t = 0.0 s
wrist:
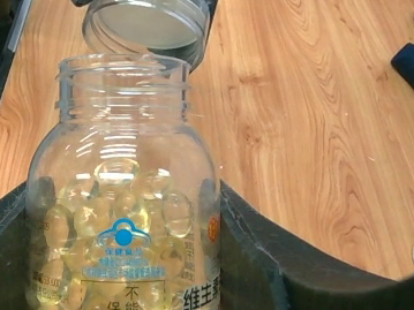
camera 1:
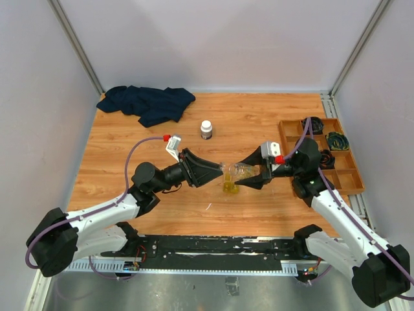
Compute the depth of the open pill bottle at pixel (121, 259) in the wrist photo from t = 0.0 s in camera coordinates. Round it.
10 cm

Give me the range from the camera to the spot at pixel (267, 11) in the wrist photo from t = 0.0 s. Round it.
64 cm

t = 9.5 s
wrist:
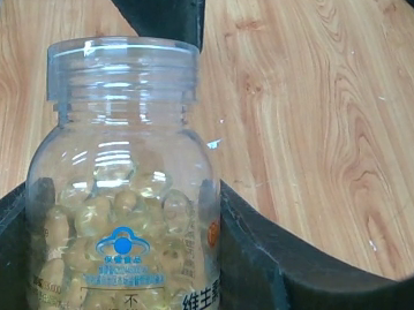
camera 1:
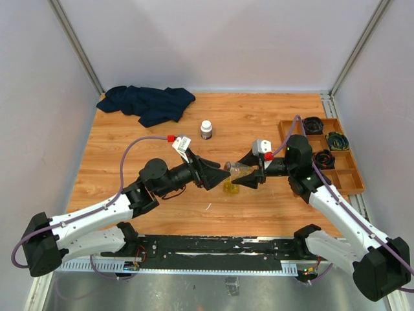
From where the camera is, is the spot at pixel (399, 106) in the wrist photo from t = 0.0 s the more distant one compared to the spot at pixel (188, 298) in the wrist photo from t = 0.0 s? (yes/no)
Yes

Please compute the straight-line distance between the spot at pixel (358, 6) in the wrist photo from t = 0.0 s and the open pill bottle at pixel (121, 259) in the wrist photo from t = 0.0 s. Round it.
70 cm

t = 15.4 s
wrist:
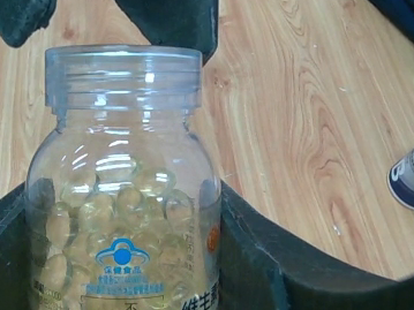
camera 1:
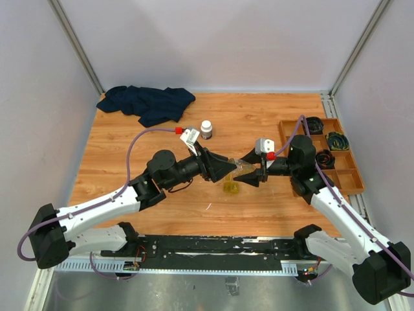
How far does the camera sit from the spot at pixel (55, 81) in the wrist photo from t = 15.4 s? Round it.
10 cm

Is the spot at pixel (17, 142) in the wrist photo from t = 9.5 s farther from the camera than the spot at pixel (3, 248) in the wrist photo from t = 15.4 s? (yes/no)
Yes

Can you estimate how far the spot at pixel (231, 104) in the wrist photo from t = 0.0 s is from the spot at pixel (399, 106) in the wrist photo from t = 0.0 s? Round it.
22 cm

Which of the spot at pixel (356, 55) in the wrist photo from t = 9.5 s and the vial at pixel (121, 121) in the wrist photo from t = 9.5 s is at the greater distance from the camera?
The spot at pixel (356, 55) in the wrist photo from t = 9.5 s

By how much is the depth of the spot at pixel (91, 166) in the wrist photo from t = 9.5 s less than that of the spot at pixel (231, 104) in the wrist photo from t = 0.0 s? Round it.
42 cm

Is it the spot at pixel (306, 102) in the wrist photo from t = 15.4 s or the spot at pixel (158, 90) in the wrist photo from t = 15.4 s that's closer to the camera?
The spot at pixel (158, 90) in the wrist photo from t = 15.4 s

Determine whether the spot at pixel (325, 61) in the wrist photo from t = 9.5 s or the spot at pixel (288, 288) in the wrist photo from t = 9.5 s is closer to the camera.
The spot at pixel (288, 288) in the wrist photo from t = 9.5 s

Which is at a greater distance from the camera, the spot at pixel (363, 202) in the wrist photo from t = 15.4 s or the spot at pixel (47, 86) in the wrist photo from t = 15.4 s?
The spot at pixel (363, 202) in the wrist photo from t = 15.4 s

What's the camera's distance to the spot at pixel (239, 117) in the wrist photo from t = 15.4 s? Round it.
46 cm

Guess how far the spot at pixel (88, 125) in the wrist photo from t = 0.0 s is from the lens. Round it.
10 cm

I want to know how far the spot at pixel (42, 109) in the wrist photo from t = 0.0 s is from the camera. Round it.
46 cm

